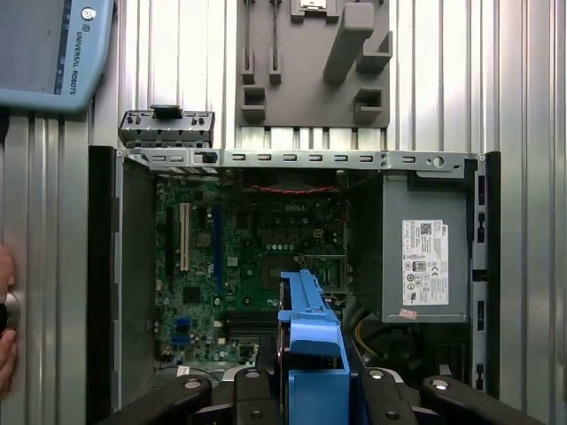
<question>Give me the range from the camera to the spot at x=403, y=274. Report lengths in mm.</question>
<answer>318</answer>
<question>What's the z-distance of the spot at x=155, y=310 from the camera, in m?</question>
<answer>0.448</answer>
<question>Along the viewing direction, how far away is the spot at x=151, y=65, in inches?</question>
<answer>18.5</answer>
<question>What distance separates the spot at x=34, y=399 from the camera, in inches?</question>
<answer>18.3</answer>
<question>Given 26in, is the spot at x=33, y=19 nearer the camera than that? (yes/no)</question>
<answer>yes</answer>
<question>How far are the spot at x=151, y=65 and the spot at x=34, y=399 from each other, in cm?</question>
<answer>47.7</answer>
